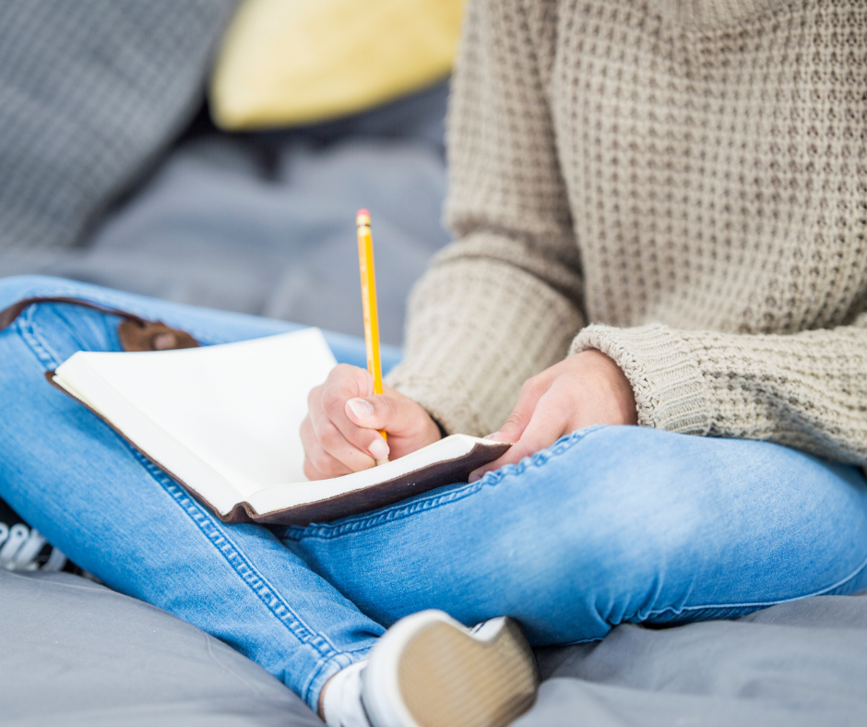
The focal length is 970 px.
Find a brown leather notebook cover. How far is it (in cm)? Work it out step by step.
Location: (340, 500)
Edge pixels: (49, 382), (499, 456)
Size in pixels = sqrt((499 - 49)^2 + (456 - 382)^2) = 456 px
True size: about 28.5 cm
Depth = focal length * true size / size in pixels = 970 * 28.5 / 456 = 60.6 cm
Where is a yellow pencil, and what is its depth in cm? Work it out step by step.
Location: (370, 303)
Edge pixels: (361, 209), (381, 462)
Size in pixels = sqrt((381 - 361)^2 + (462 - 209)^2) = 254 px
True size: about 17.5 cm
Depth = focal length * true size / size in pixels = 970 * 17.5 / 254 = 66.8 cm
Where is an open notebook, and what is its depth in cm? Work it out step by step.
Location: (251, 428)
Edge pixels: (52, 373), (465, 480)
Size in pixels = sqrt((465 - 52)^2 + (480 - 373)^2) = 427 px
True size: about 29.4 cm
Depth = focal length * true size / size in pixels = 970 * 29.4 / 427 = 66.8 cm
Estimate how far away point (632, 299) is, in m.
0.845
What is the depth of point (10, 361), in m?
0.731
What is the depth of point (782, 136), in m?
0.731
